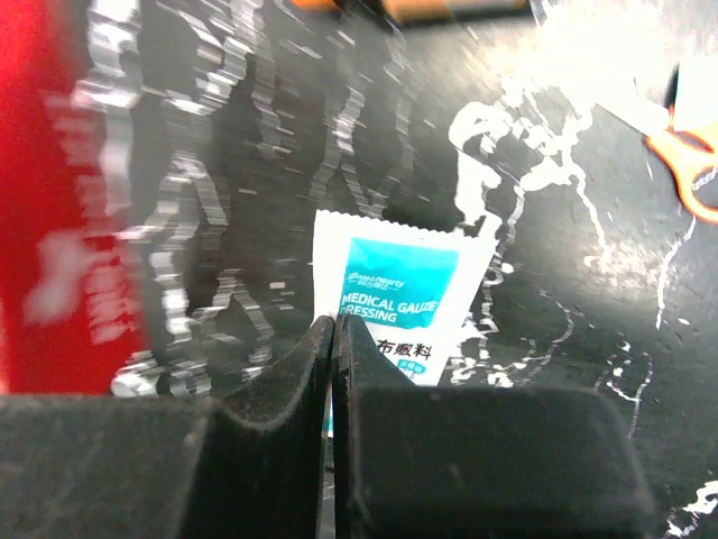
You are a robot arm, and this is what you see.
Please compare the point at (134, 104) and the point at (438, 113) and say which is nearer to the camera. The point at (438, 113)
Give the depth of the point at (649, 179) relative to the camera. Give it in cm. About 18.2 centimetres
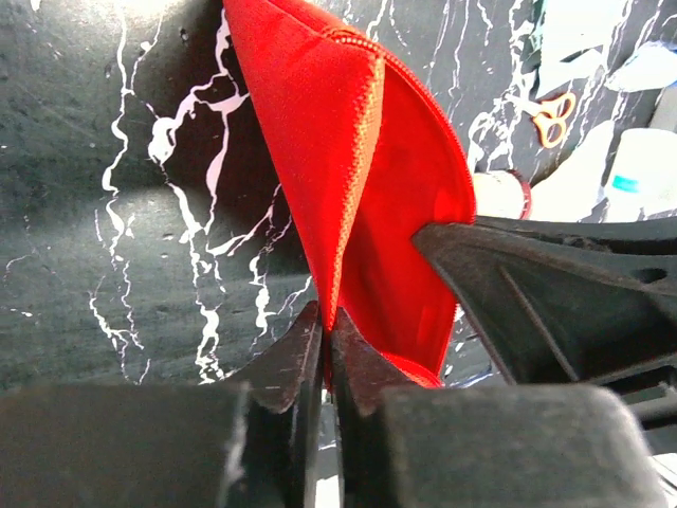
Please compare the point at (151, 132) and the point at (404, 139) and say which is nearer to the camera. The point at (404, 139)
Give the depth of the red fabric at pixel (349, 138) relative to the camera. Give it in cm. About 10.5 centimetres
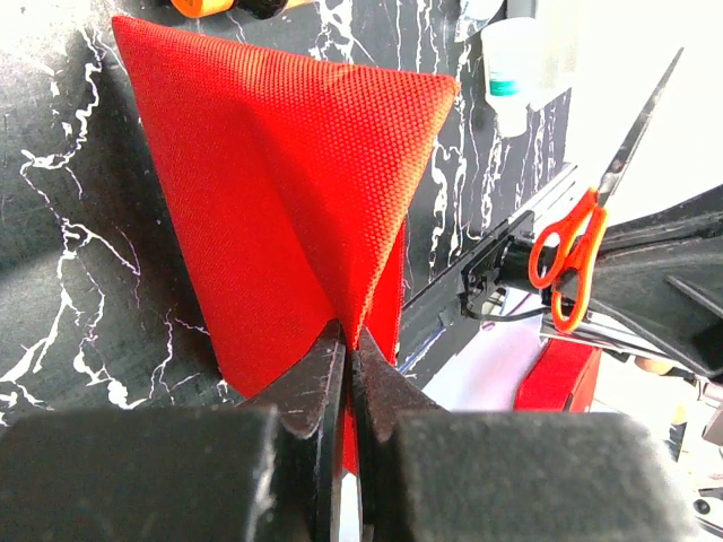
Please compare the point at (446, 267) and the red fabric pouch at pixel (282, 169) and say which is nearer to the camera. The red fabric pouch at pixel (282, 169)
Give the depth of the point at (589, 449) relative to the camera. Give it in cm. About 3.2 centimetres
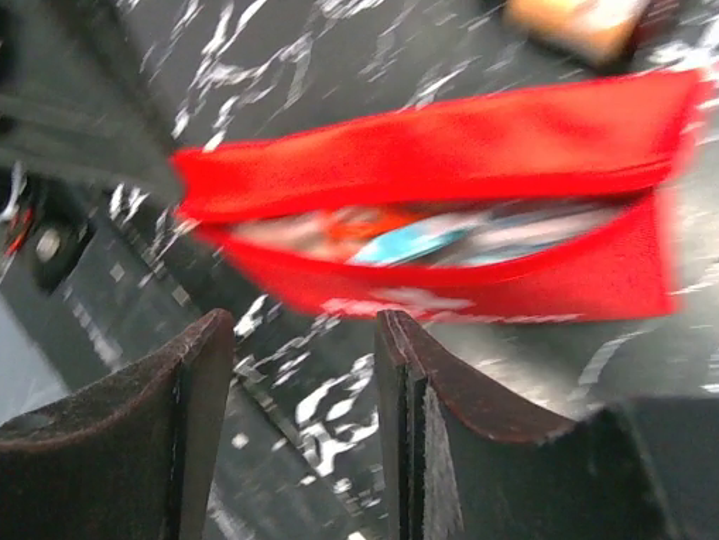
Please compare the pouch at pixel (502, 151) and the point at (695, 246) and say which is nearer to the camera. The pouch at pixel (502, 151)
Give the depth of the point at (560, 245) relative to the camera. Give it in cm. About 18.2 centimetres
